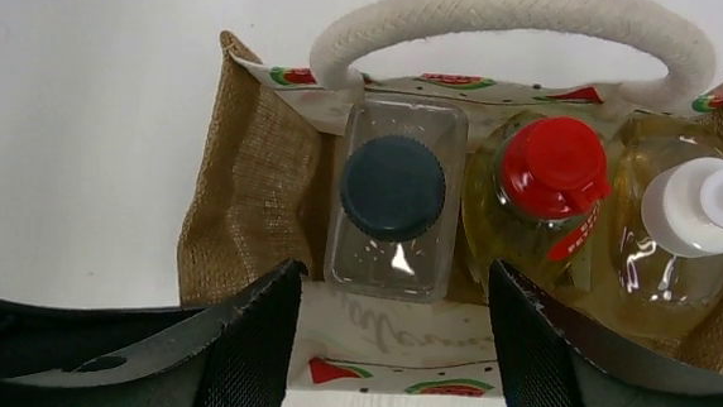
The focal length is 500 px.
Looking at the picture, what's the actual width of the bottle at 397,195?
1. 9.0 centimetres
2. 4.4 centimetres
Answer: 2
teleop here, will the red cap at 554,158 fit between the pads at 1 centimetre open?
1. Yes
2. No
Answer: 2
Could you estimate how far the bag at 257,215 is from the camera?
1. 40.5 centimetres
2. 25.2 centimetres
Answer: 2
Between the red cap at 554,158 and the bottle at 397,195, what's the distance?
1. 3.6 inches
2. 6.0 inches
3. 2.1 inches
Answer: 3
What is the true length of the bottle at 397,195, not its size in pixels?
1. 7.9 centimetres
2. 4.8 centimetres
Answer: 1
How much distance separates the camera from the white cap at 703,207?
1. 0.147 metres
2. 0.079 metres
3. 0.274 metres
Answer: 1
